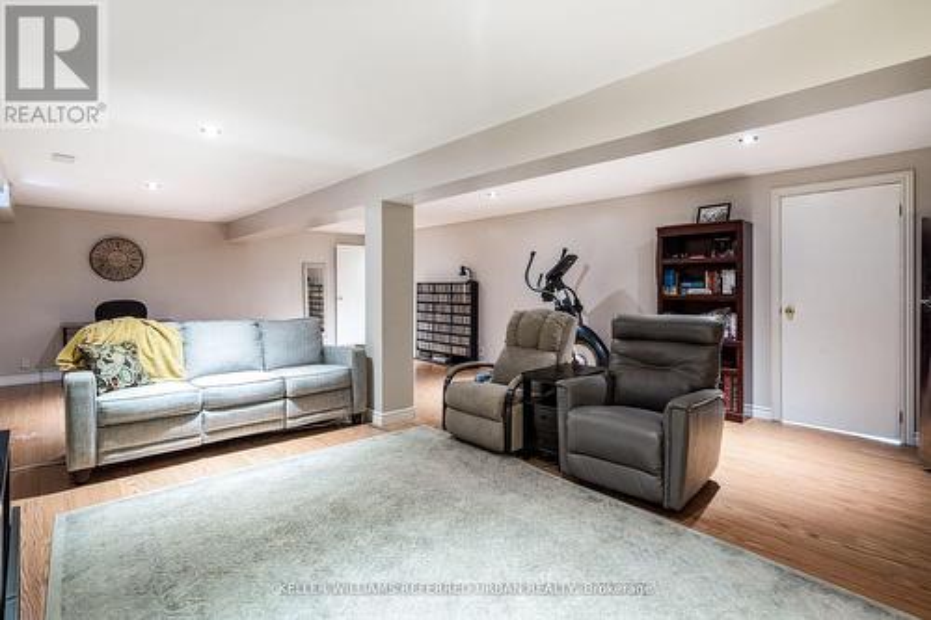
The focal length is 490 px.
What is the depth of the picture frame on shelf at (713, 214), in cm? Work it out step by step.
Edges: (695, 214), (731, 211)
Real size ≈ 32.2 cm
Apparent size = √((731 − 695)² + (214 − 211)²) = 36 px
Distance from the camera = focal length × real size / apparent size = 490 × 32.2 / 36 = 438.3 cm
